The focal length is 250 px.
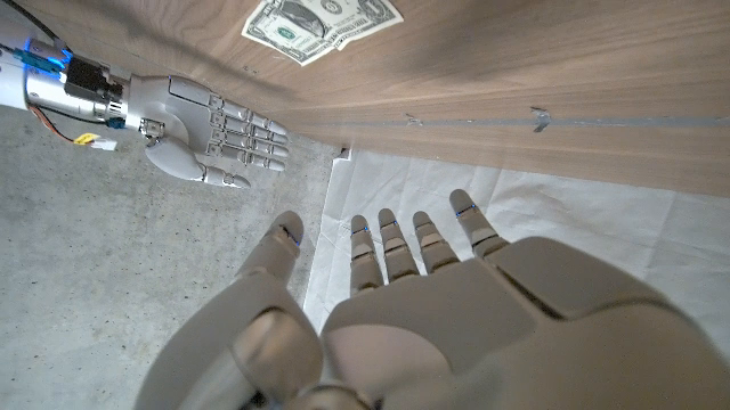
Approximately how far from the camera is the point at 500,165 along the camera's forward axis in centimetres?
54.1

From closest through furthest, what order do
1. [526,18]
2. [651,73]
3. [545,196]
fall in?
1. [526,18]
2. [651,73]
3. [545,196]

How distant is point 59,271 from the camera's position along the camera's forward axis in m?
0.677

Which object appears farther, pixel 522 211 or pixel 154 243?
pixel 154 243

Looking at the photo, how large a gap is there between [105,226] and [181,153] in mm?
607

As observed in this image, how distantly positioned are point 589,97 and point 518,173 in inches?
12.30

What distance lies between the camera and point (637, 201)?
1.264ft

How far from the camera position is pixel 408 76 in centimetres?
25.9

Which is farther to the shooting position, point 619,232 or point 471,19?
point 619,232

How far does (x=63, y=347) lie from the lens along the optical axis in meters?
0.716

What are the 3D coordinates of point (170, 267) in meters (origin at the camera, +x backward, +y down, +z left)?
(-0.844, 0.170, 0.629)

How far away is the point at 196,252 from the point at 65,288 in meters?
0.310

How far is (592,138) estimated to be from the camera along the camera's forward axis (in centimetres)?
32.4

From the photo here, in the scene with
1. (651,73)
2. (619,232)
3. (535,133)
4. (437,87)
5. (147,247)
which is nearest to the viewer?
(651,73)

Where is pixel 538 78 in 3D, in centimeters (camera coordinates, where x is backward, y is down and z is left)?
(-21.8, -10.6, -15.4)

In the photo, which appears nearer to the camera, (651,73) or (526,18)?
(526,18)

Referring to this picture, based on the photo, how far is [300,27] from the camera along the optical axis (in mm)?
214

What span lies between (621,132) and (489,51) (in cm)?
22.6

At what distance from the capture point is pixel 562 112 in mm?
272

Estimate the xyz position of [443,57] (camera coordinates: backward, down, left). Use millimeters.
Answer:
(-213, -119, -70)

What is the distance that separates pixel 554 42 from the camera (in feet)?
0.562

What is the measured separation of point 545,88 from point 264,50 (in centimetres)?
28.2

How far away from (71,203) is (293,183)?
62.5 cm
